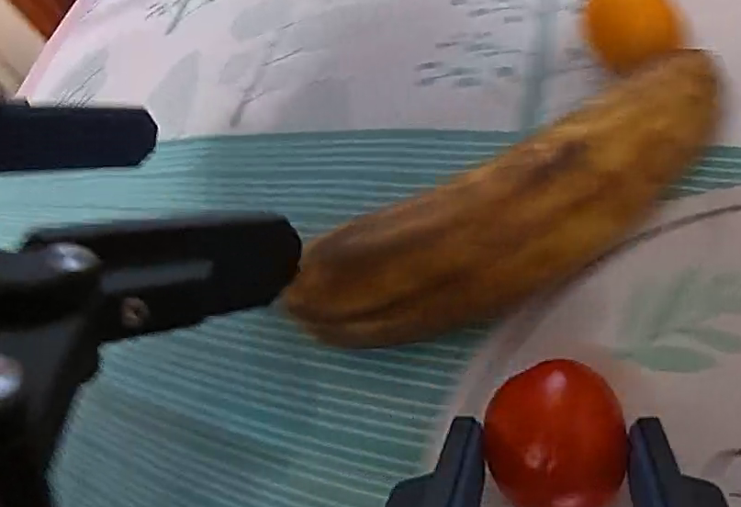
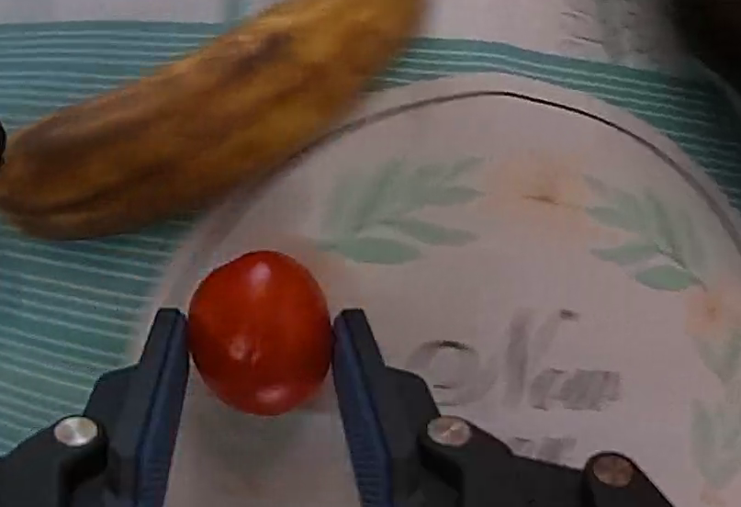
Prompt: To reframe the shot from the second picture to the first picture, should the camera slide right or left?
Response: left

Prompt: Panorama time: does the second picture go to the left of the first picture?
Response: no

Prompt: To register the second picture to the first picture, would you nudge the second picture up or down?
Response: down

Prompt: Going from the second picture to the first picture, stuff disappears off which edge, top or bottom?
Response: bottom

